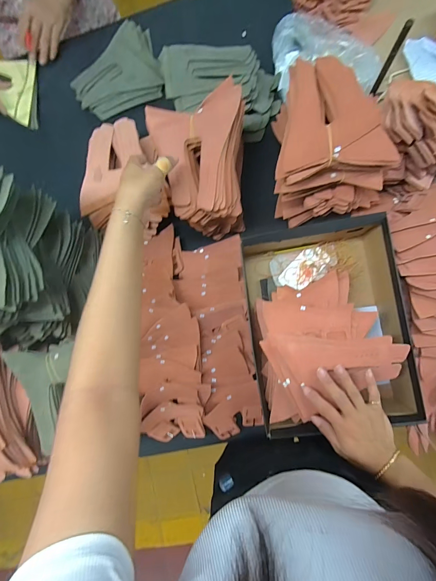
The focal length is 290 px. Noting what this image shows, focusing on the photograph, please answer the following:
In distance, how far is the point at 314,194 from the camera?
507mm

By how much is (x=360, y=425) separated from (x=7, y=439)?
1.828 ft

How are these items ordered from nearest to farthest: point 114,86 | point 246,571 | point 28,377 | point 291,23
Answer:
1. point 246,571
2. point 28,377
3. point 291,23
4. point 114,86

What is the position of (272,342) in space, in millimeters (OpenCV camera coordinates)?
(85, 82, 461)

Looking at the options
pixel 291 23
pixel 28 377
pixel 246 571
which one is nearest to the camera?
pixel 246 571

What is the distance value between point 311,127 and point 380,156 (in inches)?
4.29

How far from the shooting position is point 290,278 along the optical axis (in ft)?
1.908

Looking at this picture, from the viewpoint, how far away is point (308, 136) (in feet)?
1.429

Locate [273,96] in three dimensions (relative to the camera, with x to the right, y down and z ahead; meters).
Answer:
(0.116, -0.407, 0.615)

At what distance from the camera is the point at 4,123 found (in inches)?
27.95

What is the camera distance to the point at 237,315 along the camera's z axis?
0.558 metres

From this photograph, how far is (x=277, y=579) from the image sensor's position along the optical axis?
7.41 inches

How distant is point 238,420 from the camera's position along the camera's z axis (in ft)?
1.922

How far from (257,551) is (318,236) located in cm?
47.4

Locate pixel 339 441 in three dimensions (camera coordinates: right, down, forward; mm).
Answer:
(179, 224, 433)

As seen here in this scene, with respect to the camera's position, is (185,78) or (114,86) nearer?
(185,78)

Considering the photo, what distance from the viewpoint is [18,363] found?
1.560 ft

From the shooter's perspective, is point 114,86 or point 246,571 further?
point 114,86

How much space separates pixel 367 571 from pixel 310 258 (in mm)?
463

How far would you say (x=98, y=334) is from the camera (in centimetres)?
30.8

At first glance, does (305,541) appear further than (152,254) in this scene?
No

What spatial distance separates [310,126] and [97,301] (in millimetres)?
391

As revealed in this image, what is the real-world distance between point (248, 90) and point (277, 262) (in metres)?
0.326
